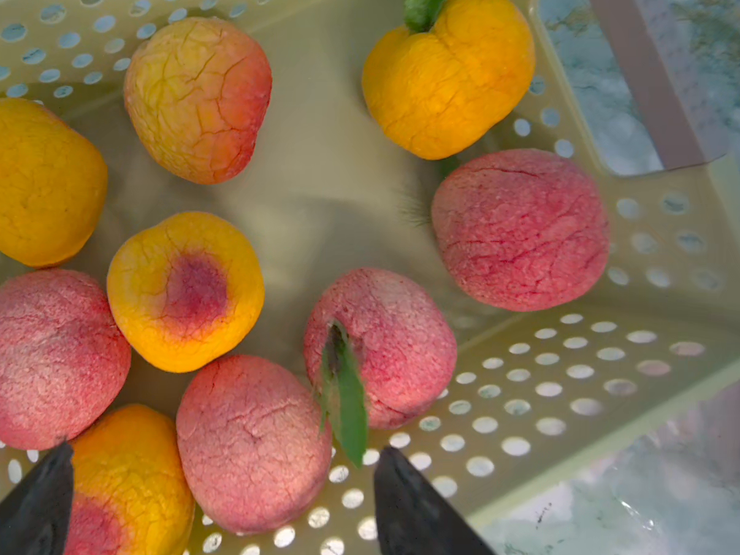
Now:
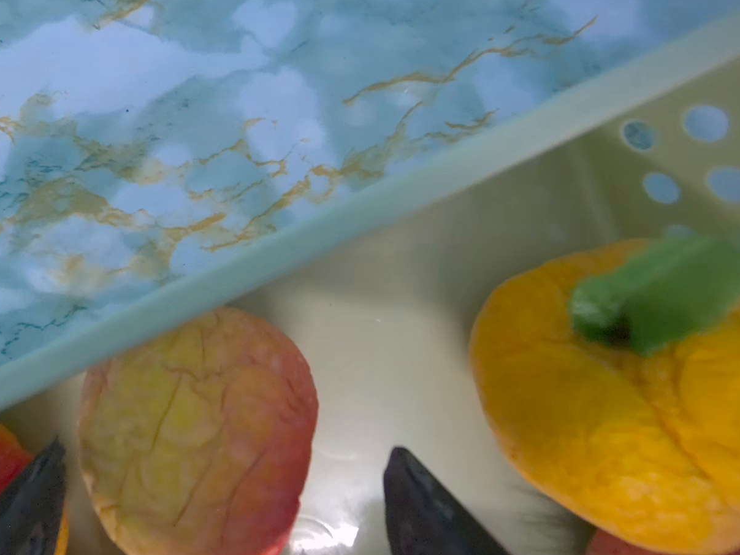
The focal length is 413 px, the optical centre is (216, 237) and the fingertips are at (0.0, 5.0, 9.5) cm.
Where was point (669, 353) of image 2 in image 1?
[442, 11]
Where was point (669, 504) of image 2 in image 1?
[446, 81]
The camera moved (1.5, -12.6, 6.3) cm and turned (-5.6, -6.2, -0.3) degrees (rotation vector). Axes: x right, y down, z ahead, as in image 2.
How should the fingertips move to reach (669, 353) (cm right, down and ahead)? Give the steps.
Match in image 1: (442, 11)
Lens distortion: small, but non-square pixels can throw off triangulation
Depth ~ 8.6 cm
Right of the camera = (x - centre x) * depth / focal length = (669 - 216) * 8.6 / 413 = 9.4 cm
Down from the camera = (y - centre y) * depth / focal length = (353 - 237) * 8.6 / 413 = 2.4 cm
From the fingertips = (right, down, depth) - fingertips = (9.4, 2.4, 8.6) - (0.0, 5.0, 9.5) = (9.4, -2.6, -0.9) cm
Between the fingers? no
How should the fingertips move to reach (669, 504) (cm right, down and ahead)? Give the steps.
Match in image 1: (446, 81)
Lens distortion: small
Without the rotation = (446, 81) rotated by (5.6, 6.2, 0.3) degrees = (522, 21)
Disparity in y = 21 - 504 = -483 px
Pixels from centre = 21 - 237 = -216 px
Depth = (focal length * move down - pixels from centre * move ahead) / disparity = (413 * (-12.6) - (-216) * 6.3) / (-483) = (-5203.8 - (-1360.8)) / (-483) = -3843 / (-483) = 8.0 cm
Right of the camera ~ 8.8 cm
Down from the camera ~ 4.9 cm
From the fingertips = (right, down, depth) - fingertips = (8.8, 4.9, 8.0) - (0.0, 5.0, 9.5) = (8.8, -0.1, -1.5) cm
Between the fingers? no
